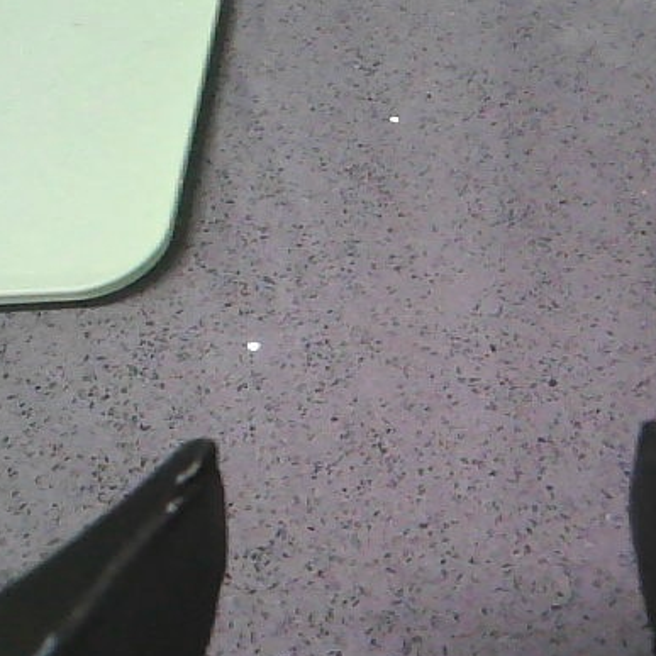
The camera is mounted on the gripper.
[request] What's the along-axis gap between the gripper tips and the green tray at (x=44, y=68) in centimetres? Format: JSON
[reply] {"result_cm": 35.1}
[request] Across and up/down, how far is the green tray from where the TCP is pointing in centimetres? Format: JSON Count right and up as positive.
[reply] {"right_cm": -20.4, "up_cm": 1.2}
